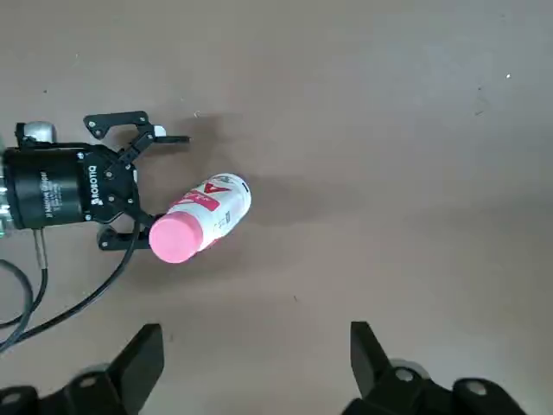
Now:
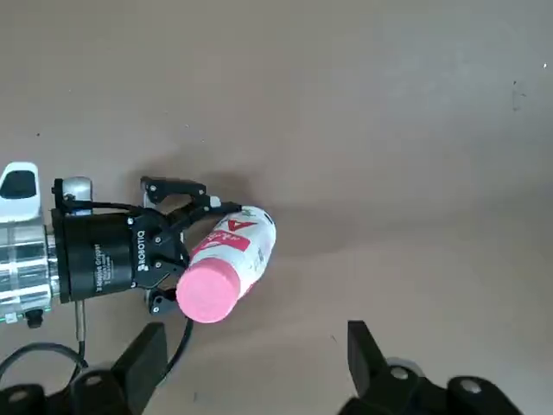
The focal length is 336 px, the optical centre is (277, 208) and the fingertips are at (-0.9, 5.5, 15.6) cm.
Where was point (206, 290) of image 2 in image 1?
[174, 237]
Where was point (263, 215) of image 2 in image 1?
[240, 184]
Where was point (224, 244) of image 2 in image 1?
[196, 202]
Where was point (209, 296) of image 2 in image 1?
[175, 242]
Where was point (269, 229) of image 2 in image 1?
[243, 196]
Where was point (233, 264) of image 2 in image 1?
[200, 220]
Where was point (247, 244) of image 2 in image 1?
[216, 205]
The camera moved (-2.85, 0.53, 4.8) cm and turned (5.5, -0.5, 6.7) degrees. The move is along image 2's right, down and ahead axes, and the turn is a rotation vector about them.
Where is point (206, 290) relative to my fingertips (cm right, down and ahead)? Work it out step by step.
Match in image 1: (174, 237)
Lens distortion: small
Without the rotation = (174, 237) rotated by (-5.5, 0.5, -6.7) degrees = (182, 282)
Shift in x = 182 - 206 = -24 px
Pixels from centre = 182 - 277 = -95 px
Depth = (focal length * move right - pixels from centre * move ahead) / shift = (336 * (-2.85) - (-95) * 4.8) / (-24) = (-957.6 - (-456)) / (-24) = -501.6 / (-24) = 20.9 cm
Right of the camera = (x - centre x) * depth / focal length = (206 - 277) * 20.9 / 336 = -4.4 cm
Down from the camera = (y - centre y) * depth / focal length = (290 - 208) * 20.9 / 336 = 5.1 cm
Offset = (right, down, depth) - fingertips = (-4.4, 5.1, 20.9) - (-0.9, 5.5, 15.6) = (-3.5, -0.4, 5.3) cm
If I closed now, would that point be between the fingertips? no
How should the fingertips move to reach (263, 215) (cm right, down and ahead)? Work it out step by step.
Match in image 1: (240, 184)
Lens distortion: small
Without the rotation = (240, 184) rotated by (-5.5, 0.5, -6.7) degrees = (242, 221)
Shift in x = 242 - 263 = -21 px
Pixels from centre = 242 - 277 = -35 px
Depth = (focal length * move right - pixels from centre * move ahead) / shift = (336 * (-2.85) - (-35) * 4.8) / (-21) = (-957.6 - (-168)) / (-21) = -789.6 / (-21) = 37.6 cm
Right of the camera = (x - centre x) * depth / focal length = (263 - 277) * 37.6 / 336 = -1.6 cm
Down from the camera = (y - centre y) * depth / focal length = (215 - 208) * 37.6 / 336 = 0.8 cm
Offset = (right, down, depth) - fingertips = (-1.6, 0.8, 37.6) - (-0.9, 5.5, 15.6) = (-0.7, -4.7, 22.0) cm
If I closed now, would that point be between the fingertips? no
